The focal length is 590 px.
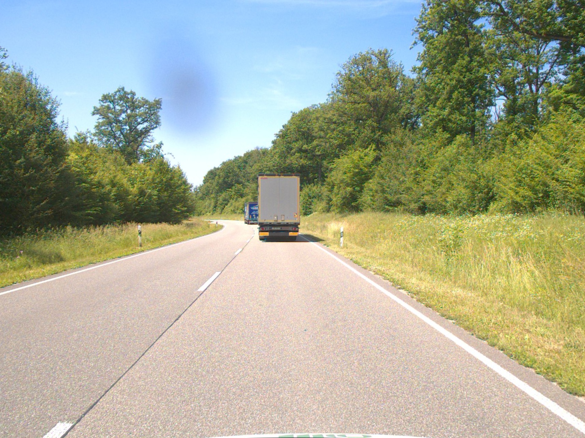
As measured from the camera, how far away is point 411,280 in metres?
14.1

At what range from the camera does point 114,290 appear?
12112 millimetres

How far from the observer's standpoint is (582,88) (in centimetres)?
3110

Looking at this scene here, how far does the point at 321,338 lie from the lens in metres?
7.57

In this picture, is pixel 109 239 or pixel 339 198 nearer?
pixel 109 239

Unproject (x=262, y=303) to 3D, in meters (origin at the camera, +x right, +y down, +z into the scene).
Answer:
(-0.54, 1.44, 10.54)

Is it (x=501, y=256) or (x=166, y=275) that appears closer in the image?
(x=166, y=275)

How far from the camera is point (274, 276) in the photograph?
593 inches

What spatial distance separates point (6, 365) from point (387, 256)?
19.2m

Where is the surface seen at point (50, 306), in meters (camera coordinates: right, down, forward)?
(-4.09, 1.41, 10.01)

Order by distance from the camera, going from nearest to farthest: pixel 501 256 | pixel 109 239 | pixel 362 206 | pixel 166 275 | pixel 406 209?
1. pixel 166 275
2. pixel 501 256
3. pixel 109 239
4. pixel 406 209
5. pixel 362 206

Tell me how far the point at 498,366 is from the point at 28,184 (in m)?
25.9

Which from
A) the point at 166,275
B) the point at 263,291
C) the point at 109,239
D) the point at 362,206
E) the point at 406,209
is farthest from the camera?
the point at 362,206

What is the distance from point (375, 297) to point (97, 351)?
5.97 metres

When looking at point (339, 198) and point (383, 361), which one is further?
point (339, 198)

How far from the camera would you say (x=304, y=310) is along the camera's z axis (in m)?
9.75

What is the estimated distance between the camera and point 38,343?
23.0ft

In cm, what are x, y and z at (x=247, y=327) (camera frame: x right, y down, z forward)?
(-62, 144, 819)

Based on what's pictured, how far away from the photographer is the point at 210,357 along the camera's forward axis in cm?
637

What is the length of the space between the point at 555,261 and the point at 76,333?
35.9ft

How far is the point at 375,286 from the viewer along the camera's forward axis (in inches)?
519

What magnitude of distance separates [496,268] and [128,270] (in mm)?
10167

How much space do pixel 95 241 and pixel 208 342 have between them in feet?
68.5
